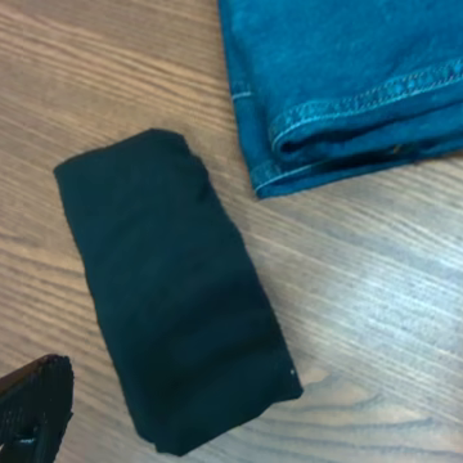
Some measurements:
Input: what's the in-plane offset to the blue cloth at (380, 82) from the tool tip's line
Measure in centimetres.
Output: 5.8 to the right, then 4.6 up
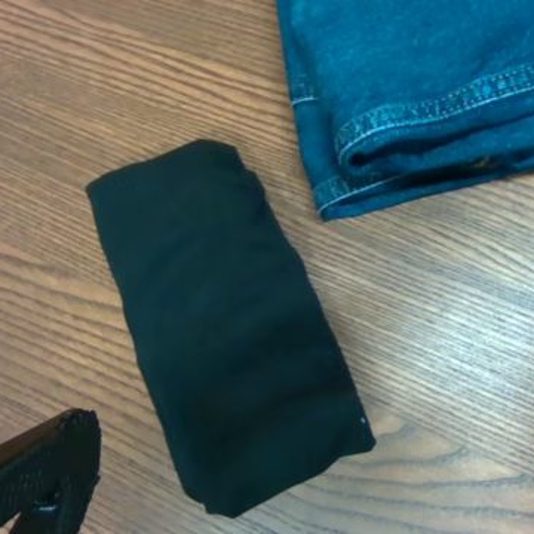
Input: what's the in-plane offset to the jeans at (454, 91) from the tool tip's line
Measure in centimetres.
Output: 5.7 to the right, then 4.8 up
